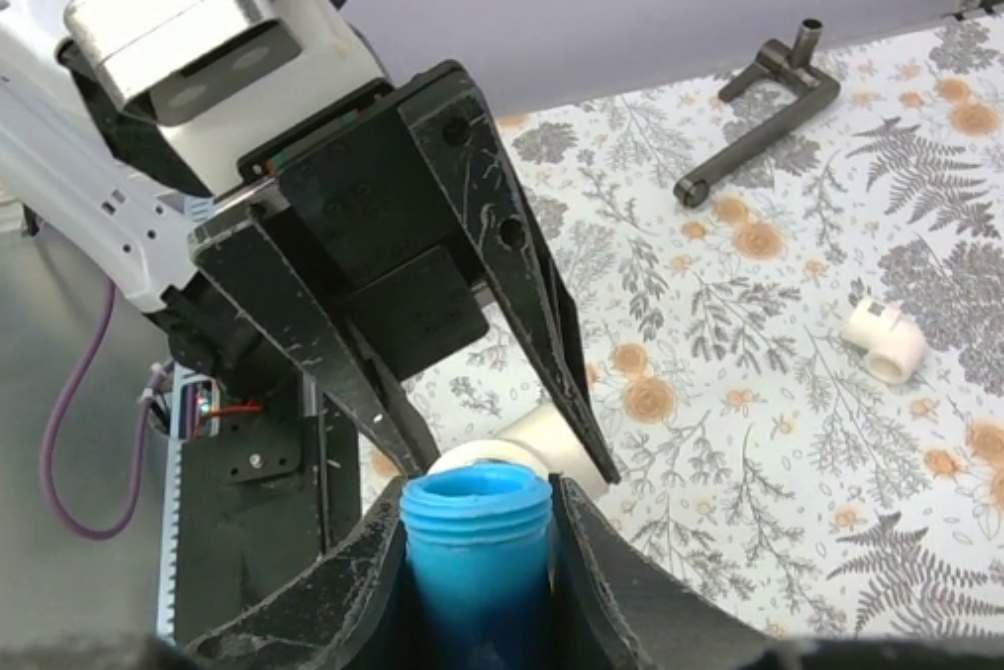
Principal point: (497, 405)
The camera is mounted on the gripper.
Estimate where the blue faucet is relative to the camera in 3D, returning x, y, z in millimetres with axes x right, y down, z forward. [-3, 27, 106]
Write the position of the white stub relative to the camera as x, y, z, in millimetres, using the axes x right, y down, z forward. [286, -49, 561]
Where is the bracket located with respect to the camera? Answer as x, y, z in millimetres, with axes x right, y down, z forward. [244, -244, 699]
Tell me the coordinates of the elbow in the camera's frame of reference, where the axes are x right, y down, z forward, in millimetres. [10, 12, 224]
